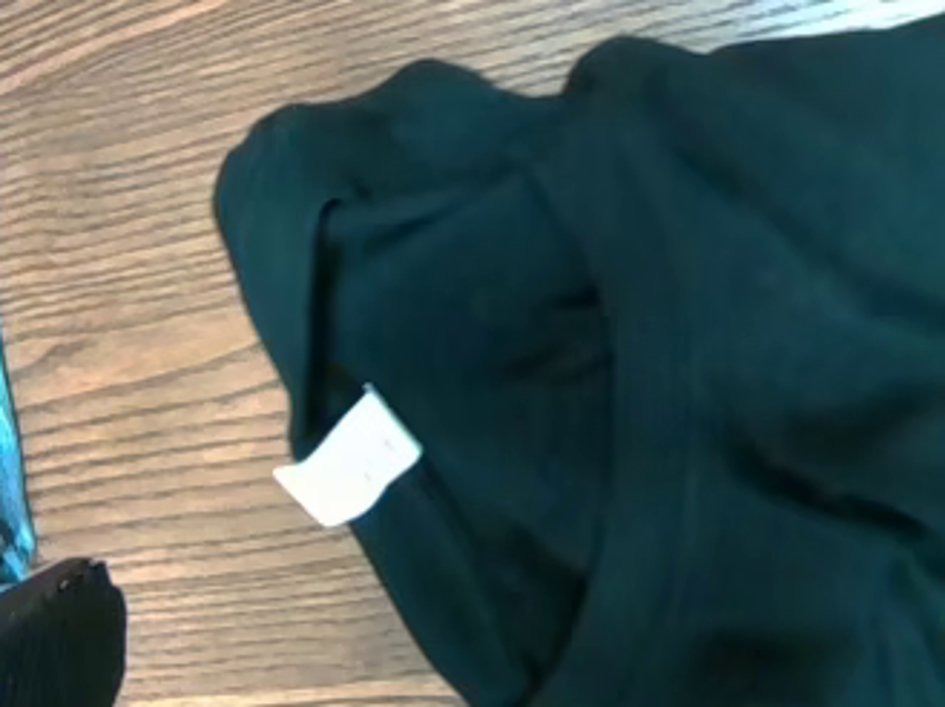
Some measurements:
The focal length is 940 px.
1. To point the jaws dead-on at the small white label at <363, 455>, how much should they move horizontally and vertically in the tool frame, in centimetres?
left 6.1; down 9.2
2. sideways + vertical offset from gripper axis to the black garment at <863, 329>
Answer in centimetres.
right 7.4; down 4.3
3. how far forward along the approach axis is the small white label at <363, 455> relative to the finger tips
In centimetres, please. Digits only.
15.1
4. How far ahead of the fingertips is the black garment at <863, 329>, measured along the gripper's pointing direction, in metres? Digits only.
0.138
